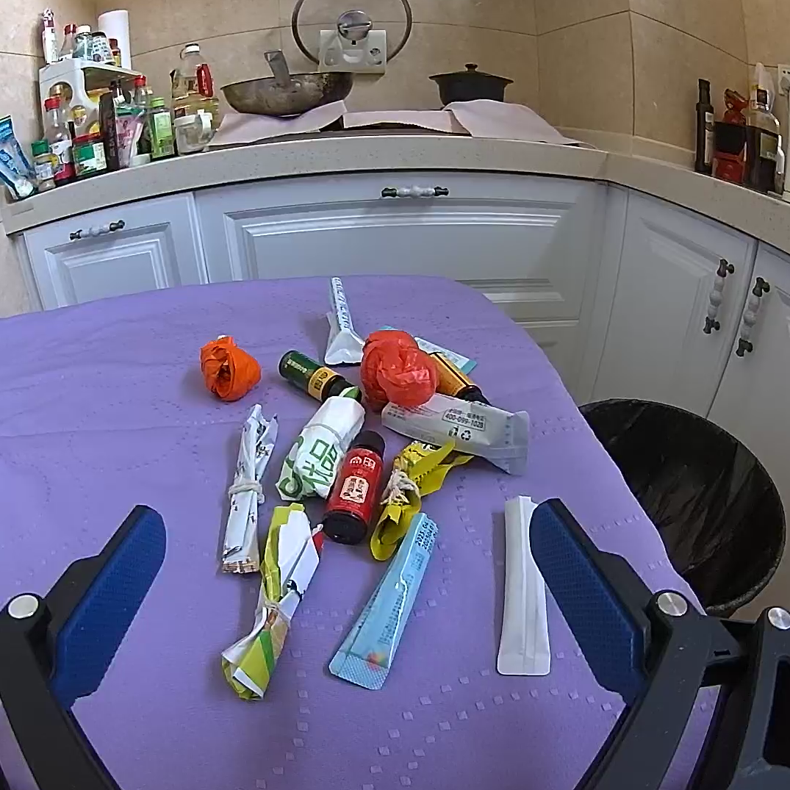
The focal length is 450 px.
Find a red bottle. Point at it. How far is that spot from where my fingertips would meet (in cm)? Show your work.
Where the fingertips would meet: at (345, 502), depth ≈ 13.1 cm
Red bottle: at (353, 499), depth ≈ 21.5 cm
Ahead = object depth − fingertip depth = 21.5 − 13.1 = 8.4 cm
Right of the fingertips ≈ 0.4 cm
Down from the fingertips ≈ 2.1 cm
Total distance = √(ahead² + right² + down²) = √(8.4² + 0.4² + 2.1²) = 8.7 cm
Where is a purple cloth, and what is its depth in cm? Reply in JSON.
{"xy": [10, 455], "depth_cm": 27.8}
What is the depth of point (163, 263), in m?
0.765
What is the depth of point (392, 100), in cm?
109.4
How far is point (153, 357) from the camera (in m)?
0.399
